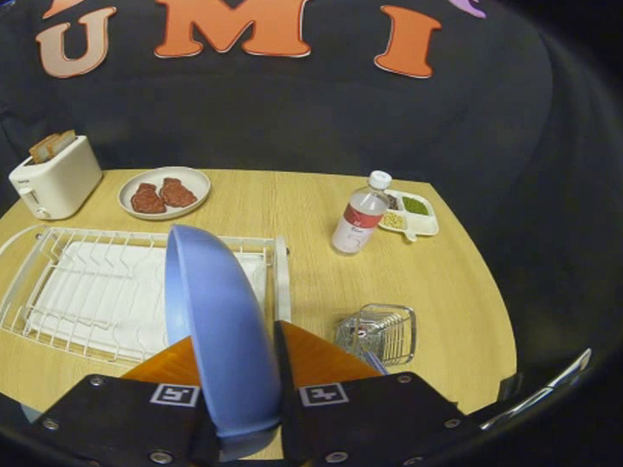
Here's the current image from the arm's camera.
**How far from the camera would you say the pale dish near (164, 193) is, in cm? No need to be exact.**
about 50cm

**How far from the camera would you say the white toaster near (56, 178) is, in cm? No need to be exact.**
about 36cm

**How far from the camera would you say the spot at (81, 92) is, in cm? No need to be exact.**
about 44cm

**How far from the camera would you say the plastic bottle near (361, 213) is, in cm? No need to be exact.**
about 42cm

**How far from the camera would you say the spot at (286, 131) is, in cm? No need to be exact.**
about 63cm

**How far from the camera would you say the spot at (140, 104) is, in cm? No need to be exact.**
about 51cm

